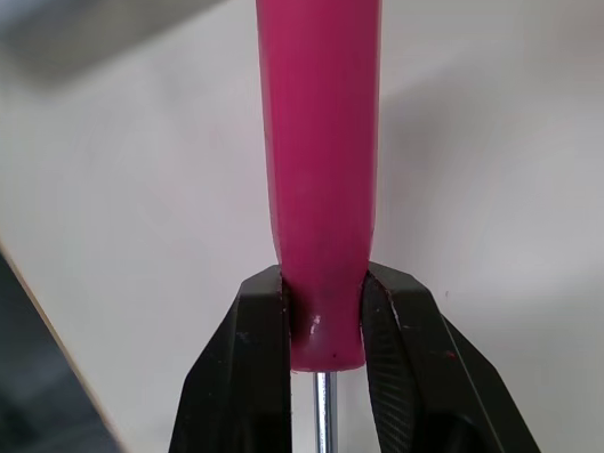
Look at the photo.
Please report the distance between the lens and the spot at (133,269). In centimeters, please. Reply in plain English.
13.7 centimeters from the camera.
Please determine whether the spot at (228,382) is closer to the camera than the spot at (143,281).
Yes
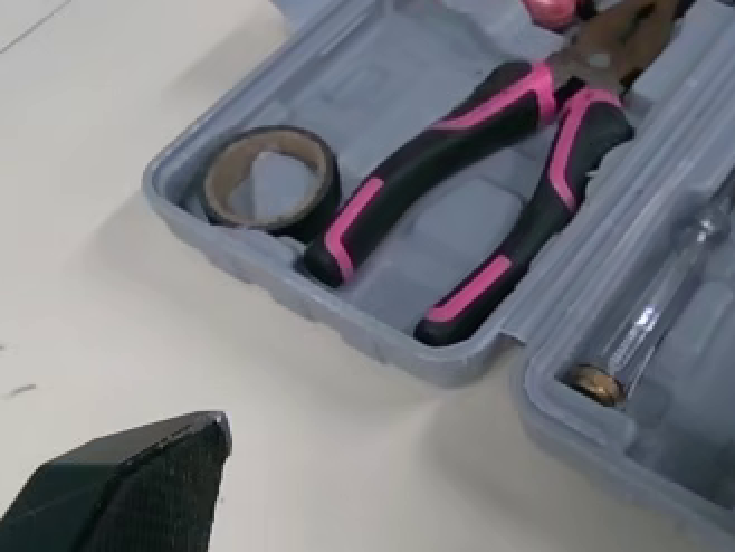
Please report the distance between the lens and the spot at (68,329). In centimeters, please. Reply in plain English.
26.6 centimeters from the camera.
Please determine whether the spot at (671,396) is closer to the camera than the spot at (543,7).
Yes
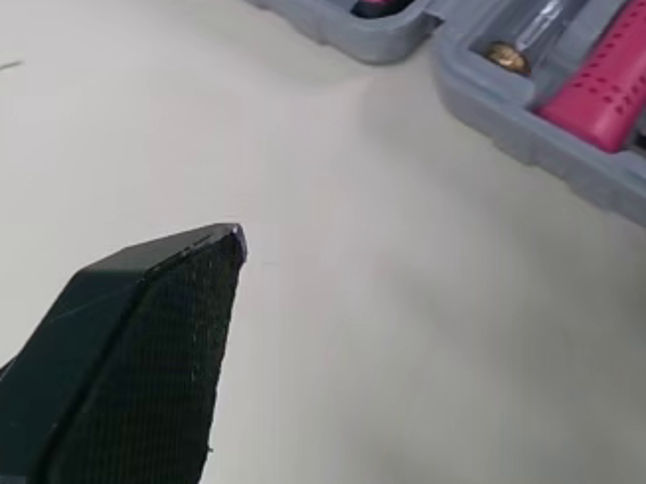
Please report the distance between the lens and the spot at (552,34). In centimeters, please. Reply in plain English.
22.1 centimeters from the camera.
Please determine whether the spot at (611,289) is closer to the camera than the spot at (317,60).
Yes
